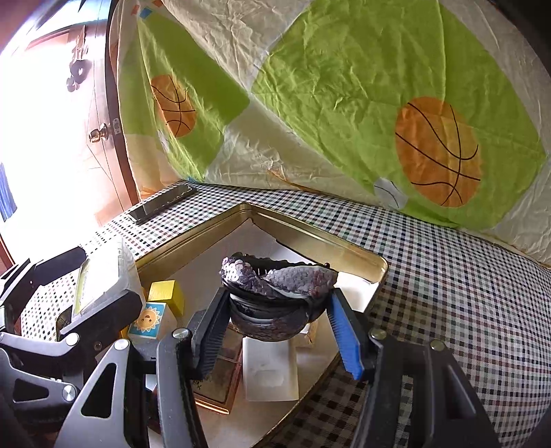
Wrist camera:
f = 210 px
The camera is separated from the point at (398, 171) by 26.6 cm.
The camera is separated from the point at (386, 241) by 27.0 cm.
The camera is separated from the point at (177, 323) by 17.0 cm.
The camera is separated from the point at (290, 217) by 23.3 cm.
The camera is separated from the point at (366, 244) by 27.0 cm.
The camera is separated from the point at (271, 179) by 39.6 cm.
The point at (116, 280) lies at roughly 8.9 cm from the camera.
